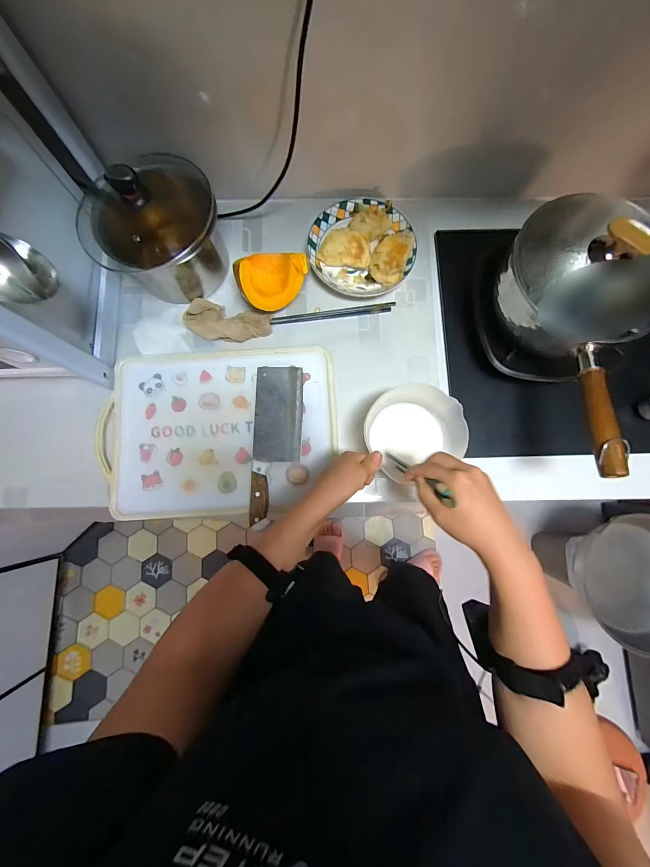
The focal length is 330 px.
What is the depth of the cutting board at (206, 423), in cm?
56.0
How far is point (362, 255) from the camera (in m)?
0.588
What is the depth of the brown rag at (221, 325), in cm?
59.0
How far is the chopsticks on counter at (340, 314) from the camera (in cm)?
60.8
